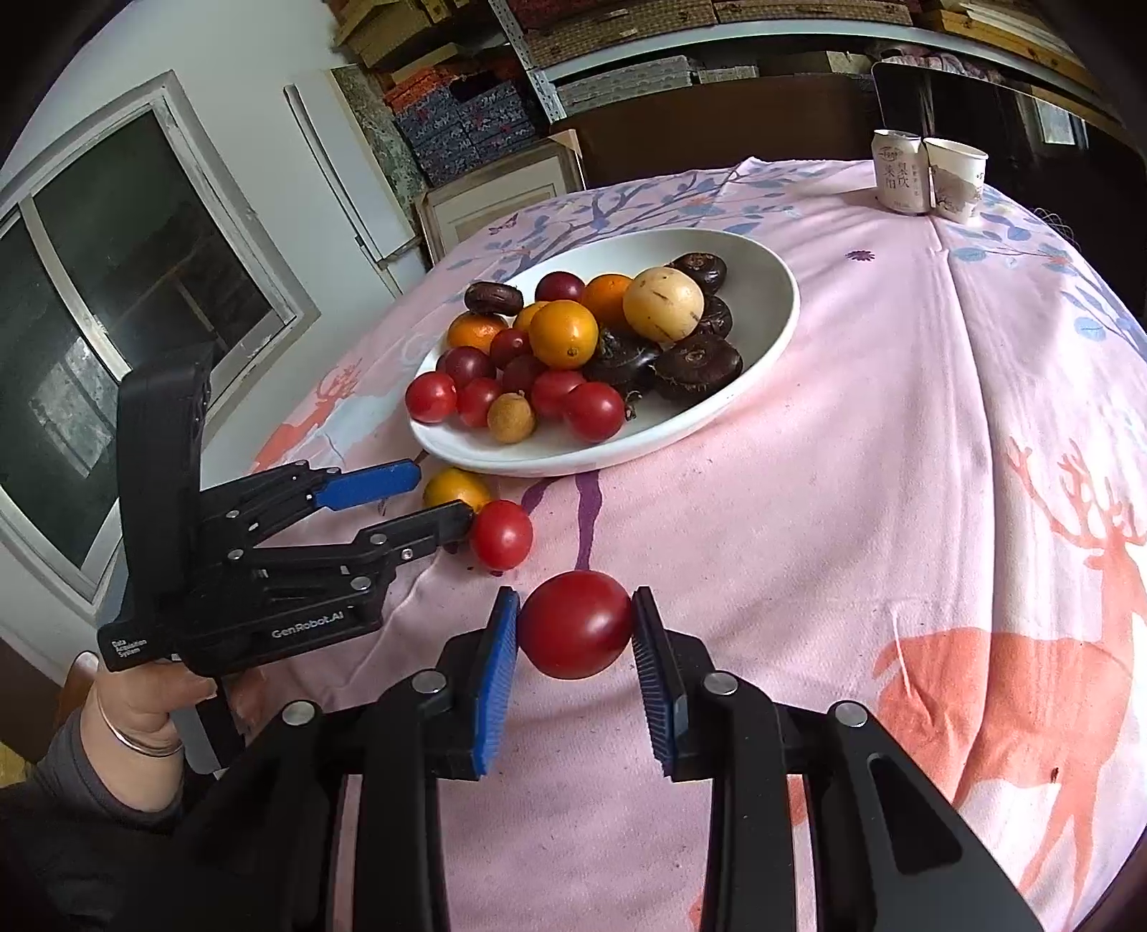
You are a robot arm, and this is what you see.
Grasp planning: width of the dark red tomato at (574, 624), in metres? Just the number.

0.034

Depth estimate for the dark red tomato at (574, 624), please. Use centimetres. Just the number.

11.1

